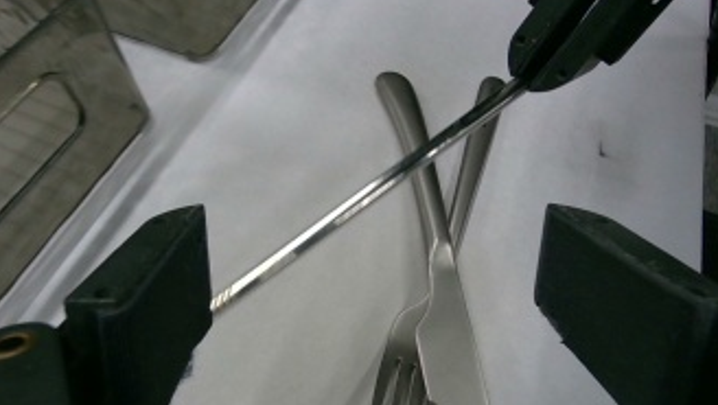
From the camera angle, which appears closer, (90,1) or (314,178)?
(90,1)

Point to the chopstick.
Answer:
(355, 200)

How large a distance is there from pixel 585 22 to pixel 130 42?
0.775ft

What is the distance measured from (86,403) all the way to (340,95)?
8.01 inches

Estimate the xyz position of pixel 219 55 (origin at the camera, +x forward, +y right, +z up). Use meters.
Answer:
(0.261, -0.078, 0.082)

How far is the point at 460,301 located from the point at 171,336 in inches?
4.80

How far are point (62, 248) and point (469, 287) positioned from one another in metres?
0.173

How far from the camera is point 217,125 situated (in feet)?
0.774

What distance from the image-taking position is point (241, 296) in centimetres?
19.0

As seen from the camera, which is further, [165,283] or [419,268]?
[419,268]

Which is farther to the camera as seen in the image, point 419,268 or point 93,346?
point 419,268

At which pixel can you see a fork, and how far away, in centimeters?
[399, 375], 17.7 centimeters

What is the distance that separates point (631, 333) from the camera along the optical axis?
77mm

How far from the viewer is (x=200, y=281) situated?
91mm

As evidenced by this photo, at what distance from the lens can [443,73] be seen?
258 mm

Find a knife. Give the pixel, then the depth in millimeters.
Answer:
[447, 320], 174 millimeters

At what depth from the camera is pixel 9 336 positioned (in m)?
0.062

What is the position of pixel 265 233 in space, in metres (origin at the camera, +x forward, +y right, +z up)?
(0.206, -0.041, -0.013)

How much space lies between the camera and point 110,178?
0.218 metres

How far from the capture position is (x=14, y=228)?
0.178 m
